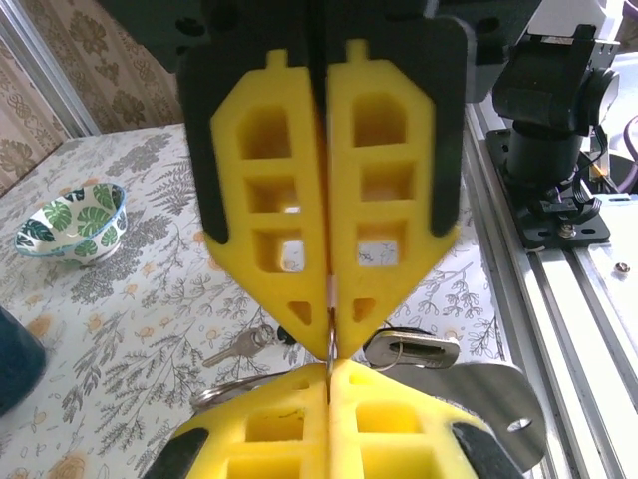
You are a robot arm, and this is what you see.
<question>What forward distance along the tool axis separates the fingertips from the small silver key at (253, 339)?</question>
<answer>~19.1 cm</answer>
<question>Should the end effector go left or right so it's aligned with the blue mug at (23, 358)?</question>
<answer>left</answer>
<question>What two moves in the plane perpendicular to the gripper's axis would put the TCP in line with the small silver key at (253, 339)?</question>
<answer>left by 6.1 cm and down by 14.9 cm</answer>
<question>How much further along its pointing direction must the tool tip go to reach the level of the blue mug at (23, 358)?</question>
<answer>~18.0 cm</answer>
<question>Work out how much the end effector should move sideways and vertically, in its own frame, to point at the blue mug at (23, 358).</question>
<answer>left by 25.7 cm and down by 16.2 cm</answer>
